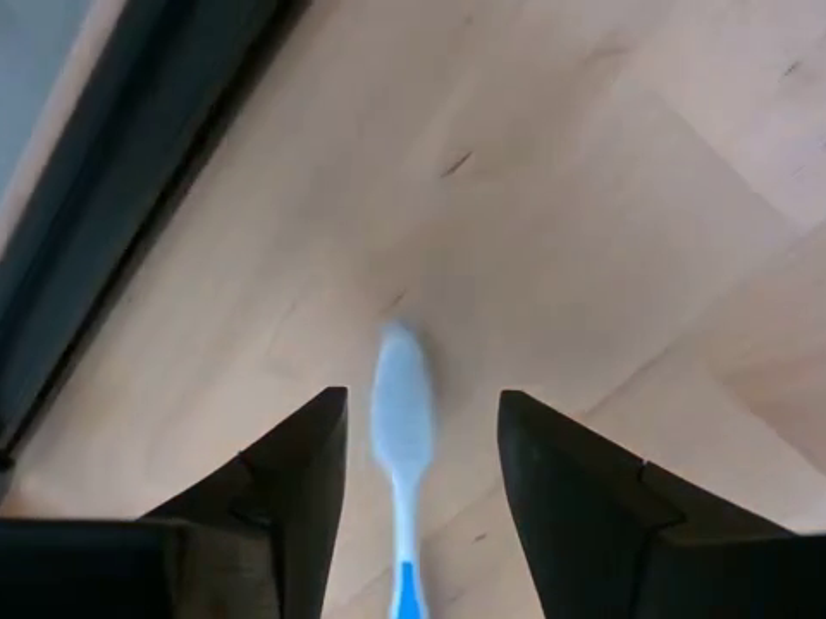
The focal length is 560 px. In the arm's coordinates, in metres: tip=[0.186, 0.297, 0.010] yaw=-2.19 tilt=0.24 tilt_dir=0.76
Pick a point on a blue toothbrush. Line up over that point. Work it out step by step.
Blue toothbrush: at (401, 451)
Where the gripper would land: (431, 381)
Offset right in the image ≈ -0.007 m
Offset up in the image ≈ -0.018 m
Image right, in the arm's axes = (cos(yaw), sin(yaw)) = (cos(-2.19), sin(-2.19)) = (-0.580, -0.814)
Image up, in the arm's axes = (-sin(yaw), cos(yaw)) = (0.814, -0.580)
Move = offset right × image right + offset up × image up = -0.007 × (-0.580, -0.814) + (-0.018) × (0.814, -0.580) = (-0.011, 0.016) m
New position = tip + move = (0.186, 0.297) + (-0.011, 0.016) = (0.175, 0.313) m
Distance to move = √((-0.011)² + 0.016²) = 0.019 m
Lined up to begin with (within 0.02 m)? 0.019 < 0.02, so yes
